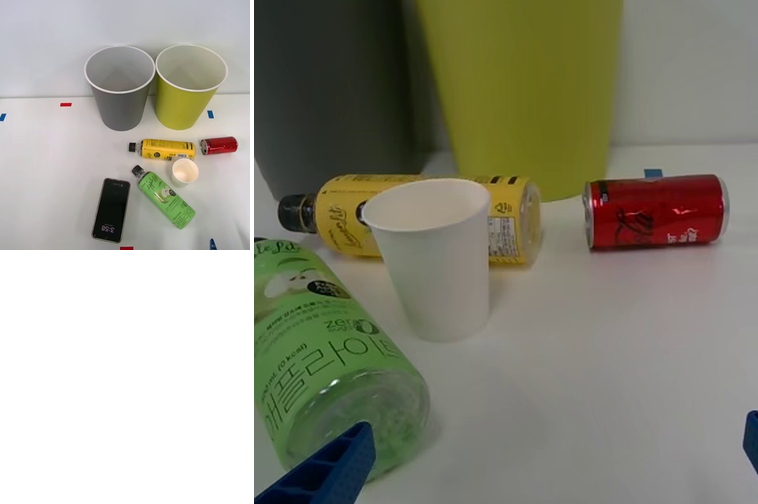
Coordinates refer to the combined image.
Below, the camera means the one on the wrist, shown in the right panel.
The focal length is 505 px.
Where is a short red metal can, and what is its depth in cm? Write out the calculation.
Pixel: (656, 209)
Edge pixels: (584, 217), (729, 207)
Size in the image = √((729 − 584)² + (217 − 207)²) = 145 px
Actual size ≈ 10.8 cm
Depth = focal length × actual size ÷ size in the image = 505 × 10.8 ÷ 145 = 37.6 cm
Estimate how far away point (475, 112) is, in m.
0.45
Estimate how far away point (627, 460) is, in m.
0.23
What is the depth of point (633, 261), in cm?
38.4
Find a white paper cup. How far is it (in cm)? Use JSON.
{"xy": [438, 255], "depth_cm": 26.7}
